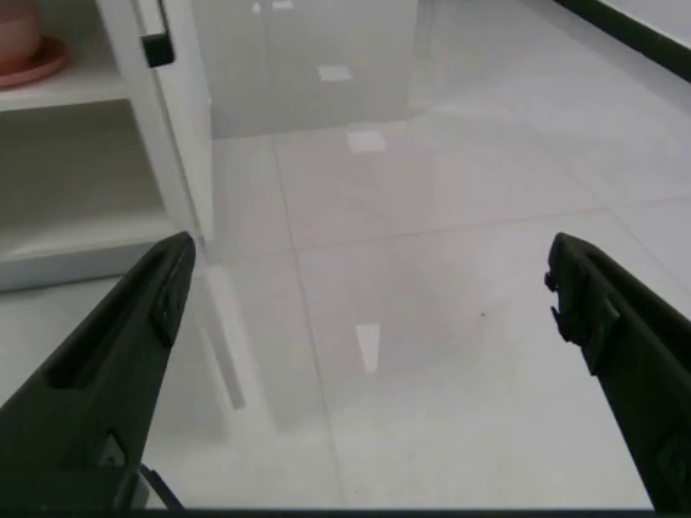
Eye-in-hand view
Is the point at 195,71 nearer to the point the photo was taken from than the point at 307,177? Yes or no? Yes
Is the point at 426,288 nearer to the point the photo was taken from than the point at 484,422? Yes or no? No
Is the point at 622,89 nearer to the point the photo was taken from than the point at 200,394? Yes or no? No
What depth does the camera see the point at 423,471 at? Roughly is fine. 72 centimeters
Next, the distance between the point at 195,71 and the point at 426,288. Roughly is fine. 70 centimeters
